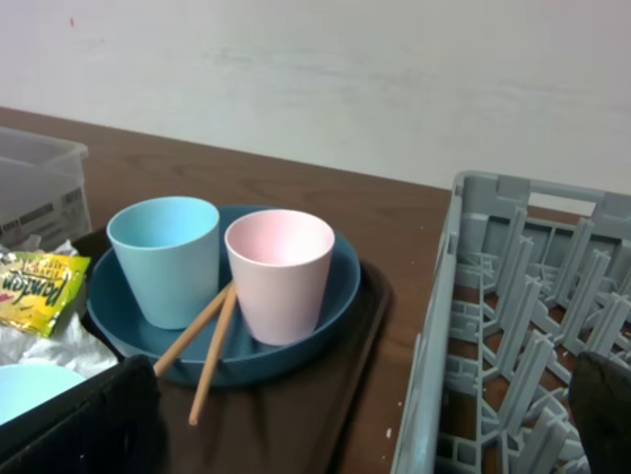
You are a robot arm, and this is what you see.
As the wrist camera sees it, which direction, right or left, takes the gripper away from contact with the light-blue cup at pixel (163, 232)?
Right

Sideways bump of the light-blue cup at pixel (163, 232) with the gripper: trailing edge is right or left, camera view?
Right

